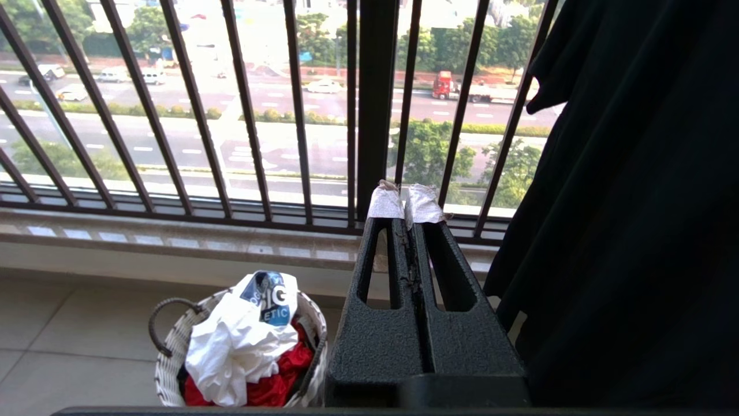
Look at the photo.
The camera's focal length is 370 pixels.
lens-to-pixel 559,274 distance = 0.503 m
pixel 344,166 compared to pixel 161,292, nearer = pixel 344,166
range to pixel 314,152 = 1.023 m
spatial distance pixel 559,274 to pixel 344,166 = 0.685 m
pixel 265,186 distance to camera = 1.052 m
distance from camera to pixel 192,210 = 1.134 m
